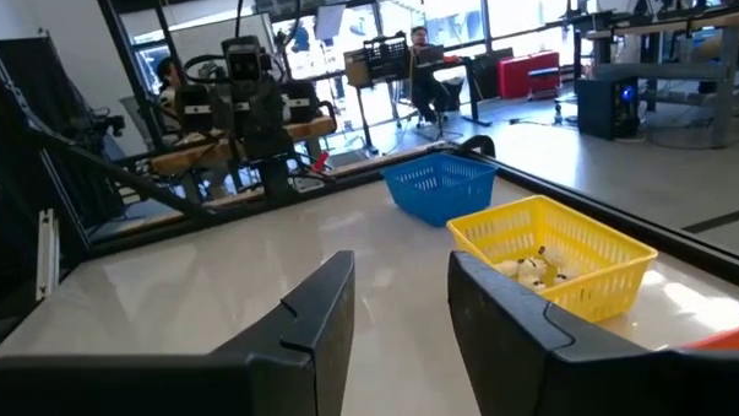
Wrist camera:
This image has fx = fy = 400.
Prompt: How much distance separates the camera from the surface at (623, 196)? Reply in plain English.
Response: The z-distance from the camera to the surface at (623, 196) is 203.2 centimeters.

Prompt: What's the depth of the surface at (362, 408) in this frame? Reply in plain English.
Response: Relative to the camera, the surface at (362, 408) sits at a depth of 28.1 centimeters.

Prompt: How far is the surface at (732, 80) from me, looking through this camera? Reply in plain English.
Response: The camera sees the surface at (732, 80) at a depth of 218.9 centimeters.

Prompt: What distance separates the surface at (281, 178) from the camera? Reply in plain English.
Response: The camera sees the surface at (281, 178) at a depth of 74.4 centimeters.

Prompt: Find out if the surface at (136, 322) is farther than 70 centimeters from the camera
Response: No

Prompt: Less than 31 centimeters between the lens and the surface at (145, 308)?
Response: No

